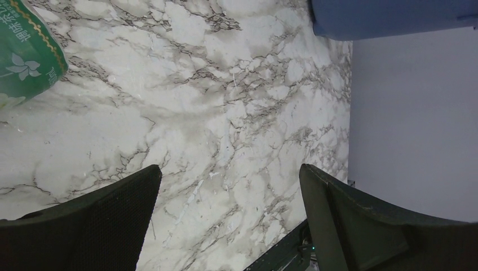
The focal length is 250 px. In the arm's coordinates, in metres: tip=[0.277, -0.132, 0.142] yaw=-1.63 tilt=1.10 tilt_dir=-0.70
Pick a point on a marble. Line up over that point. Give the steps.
Marble: at (203, 90)
Spot straight below the gripper: (125, 150)
Error right in the image ≈ 0.099 m
Error up in the image ≈ 0.067 m
Image right, in the arm's axes = (cos(yaw), sin(yaw)) = (cos(-1.63), sin(-1.63)) = (-0.059, -0.998)
Image up, in the arm's axes = (-sin(yaw), cos(yaw)) = (0.998, -0.059)
Move = error right * image right + error up * image up = 0.099 * (-0.059, -0.998) + 0.067 * (0.998, -0.059) = (0.061, -0.103) m
New position = tip + move = (0.277, -0.132) + (0.061, -0.103) = (0.338, -0.235) m
Length of the move = sqrt(0.061^2 + (-0.103)^2) = 0.120 m
Already lined up (within 0.02 m)? 0.120 >= 0.02, so no
